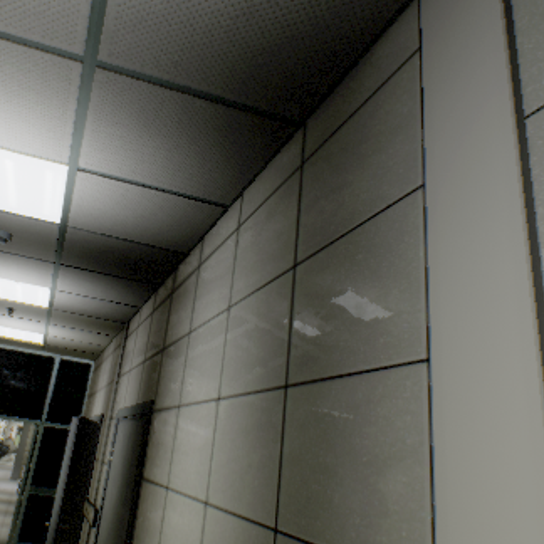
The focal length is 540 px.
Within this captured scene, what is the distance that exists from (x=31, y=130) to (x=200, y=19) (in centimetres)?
128

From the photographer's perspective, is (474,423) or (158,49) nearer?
(474,423)

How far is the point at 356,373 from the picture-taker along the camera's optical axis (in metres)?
1.68

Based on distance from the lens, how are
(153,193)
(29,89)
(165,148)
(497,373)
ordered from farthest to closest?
(153,193) → (165,148) → (29,89) → (497,373)

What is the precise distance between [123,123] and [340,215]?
1.25m

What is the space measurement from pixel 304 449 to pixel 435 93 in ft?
3.90

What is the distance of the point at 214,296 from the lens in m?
3.31

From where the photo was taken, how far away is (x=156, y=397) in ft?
13.9

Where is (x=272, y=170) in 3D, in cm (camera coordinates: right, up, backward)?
(-1, 53, -279)

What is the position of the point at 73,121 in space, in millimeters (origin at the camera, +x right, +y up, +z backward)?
(-1014, 766, -2565)

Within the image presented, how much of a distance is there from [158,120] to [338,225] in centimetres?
110

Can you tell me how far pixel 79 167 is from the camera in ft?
9.94

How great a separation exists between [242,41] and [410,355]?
1299mm

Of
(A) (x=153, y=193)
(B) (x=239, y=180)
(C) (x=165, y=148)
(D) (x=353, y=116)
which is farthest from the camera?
(A) (x=153, y=193)

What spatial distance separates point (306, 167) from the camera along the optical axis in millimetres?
2375

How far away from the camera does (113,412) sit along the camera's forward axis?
633 centimetres

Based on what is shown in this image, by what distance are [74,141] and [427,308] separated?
2129mm

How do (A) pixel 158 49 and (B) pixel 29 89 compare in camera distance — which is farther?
(B) pixel 29 89

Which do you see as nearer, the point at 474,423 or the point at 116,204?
the point at 474,423

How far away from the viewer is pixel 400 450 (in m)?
1.43

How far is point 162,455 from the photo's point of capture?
367 cm

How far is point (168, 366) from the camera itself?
4.06 metres

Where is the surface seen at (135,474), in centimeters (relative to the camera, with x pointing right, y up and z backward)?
(-112, -161, -430)
